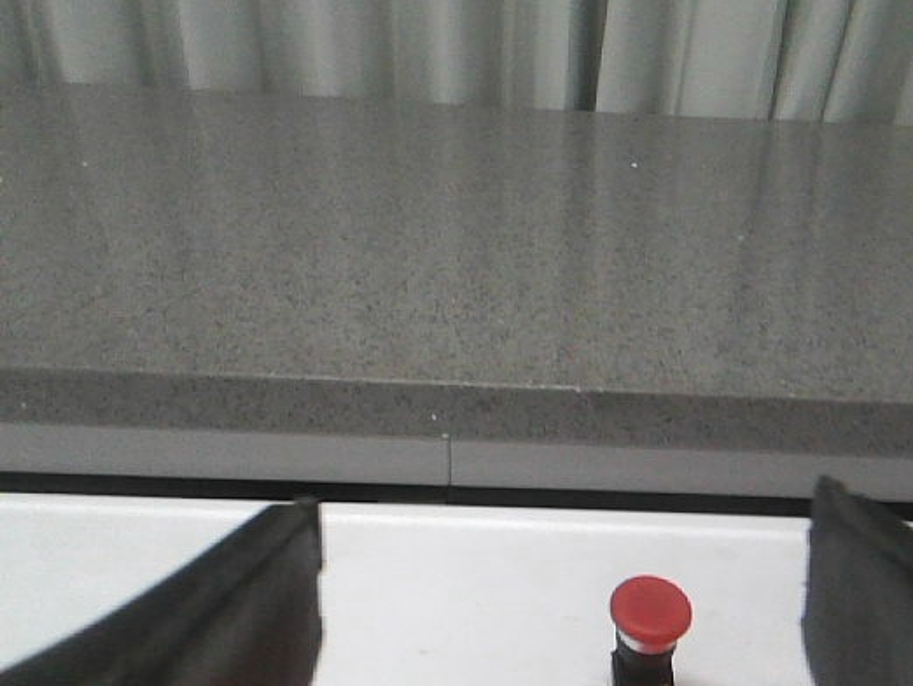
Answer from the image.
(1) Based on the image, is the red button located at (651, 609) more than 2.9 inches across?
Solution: No
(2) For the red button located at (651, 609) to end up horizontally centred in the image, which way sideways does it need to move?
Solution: left
